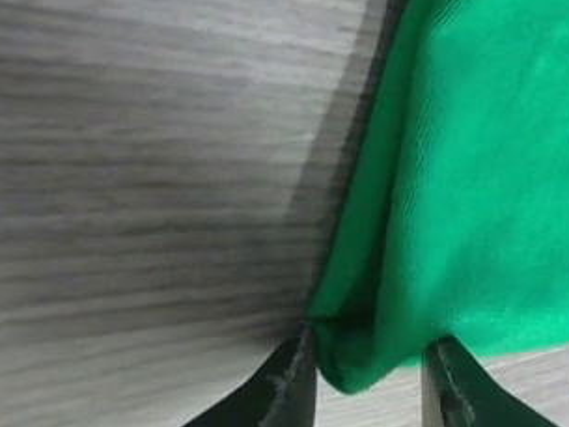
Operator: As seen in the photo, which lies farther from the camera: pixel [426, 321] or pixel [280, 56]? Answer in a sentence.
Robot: The more distant is pixel [426, 321].
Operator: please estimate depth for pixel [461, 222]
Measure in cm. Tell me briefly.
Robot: About 14.5 cm from the camera.
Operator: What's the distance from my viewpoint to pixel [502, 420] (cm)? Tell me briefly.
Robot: About 9.0 cm.
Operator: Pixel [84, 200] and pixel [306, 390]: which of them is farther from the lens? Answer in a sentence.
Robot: Pixel [306, 390], it's more distant.
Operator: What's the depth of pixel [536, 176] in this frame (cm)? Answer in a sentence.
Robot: The depth is 15.2 cm.
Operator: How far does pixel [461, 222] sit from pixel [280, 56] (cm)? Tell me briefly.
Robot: About 5.4 cm, straight-line.
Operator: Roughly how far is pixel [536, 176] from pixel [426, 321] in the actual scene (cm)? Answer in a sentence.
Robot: It's about 3.9 cm.
